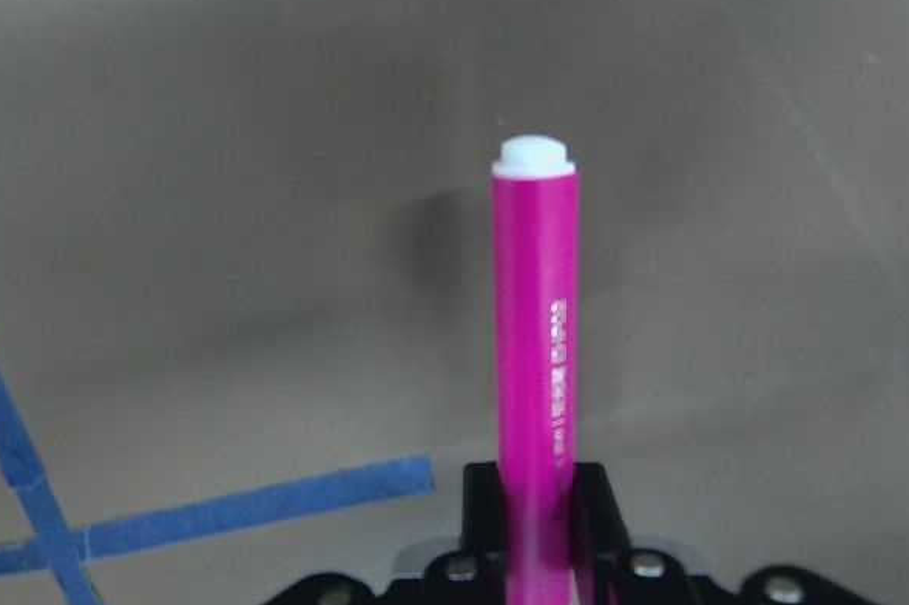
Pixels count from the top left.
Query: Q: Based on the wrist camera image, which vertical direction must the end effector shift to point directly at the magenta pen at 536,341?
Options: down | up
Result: up
